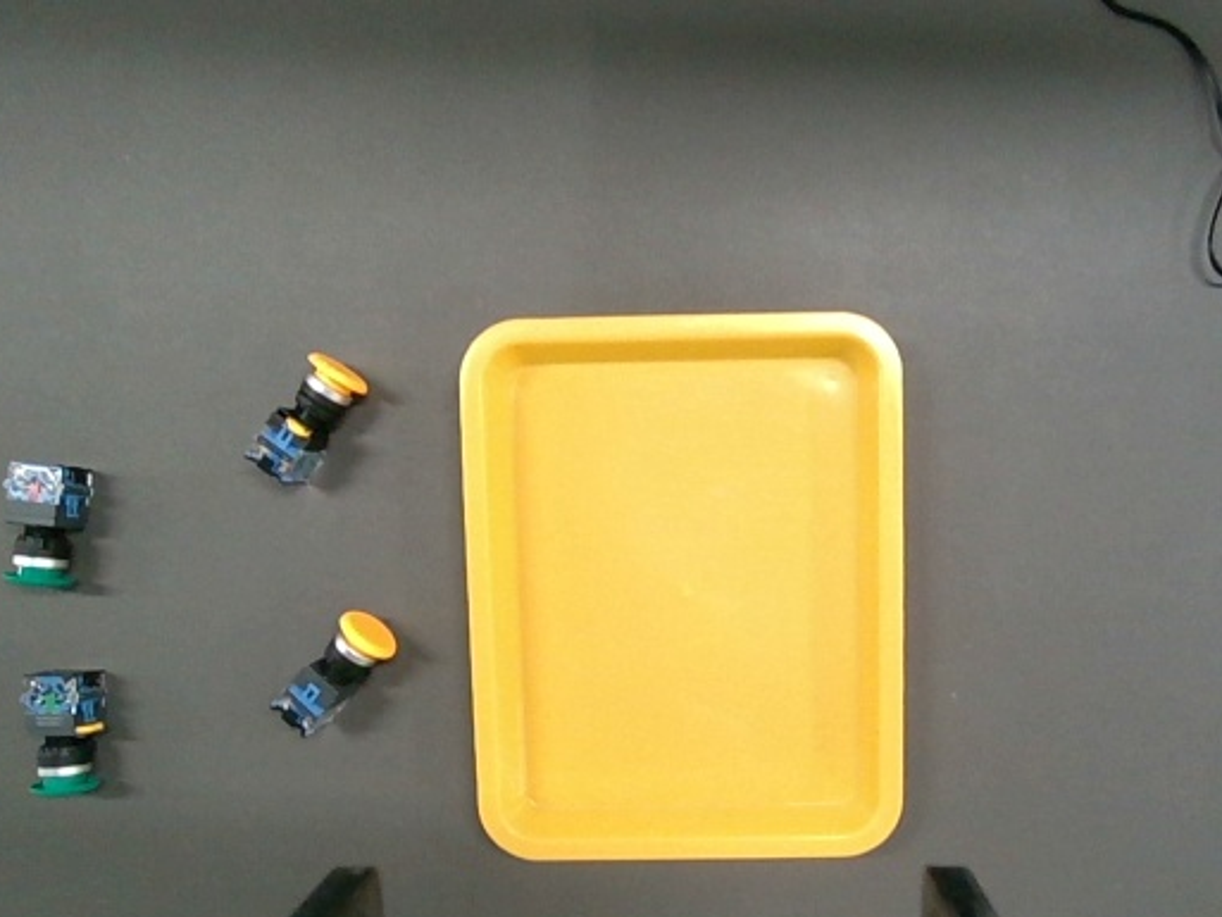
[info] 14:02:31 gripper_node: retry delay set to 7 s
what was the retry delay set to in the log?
the retry delay was set to 7 s.
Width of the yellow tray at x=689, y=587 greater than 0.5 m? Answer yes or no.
No.
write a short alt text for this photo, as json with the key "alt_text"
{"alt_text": "an empty yellow tray on a grey surface, with four push-button switches to its left, two with orange caps and two with green caps"}
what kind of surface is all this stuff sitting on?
it's a plain, flat dark grey surface.
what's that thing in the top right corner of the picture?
it's a thin black cable.
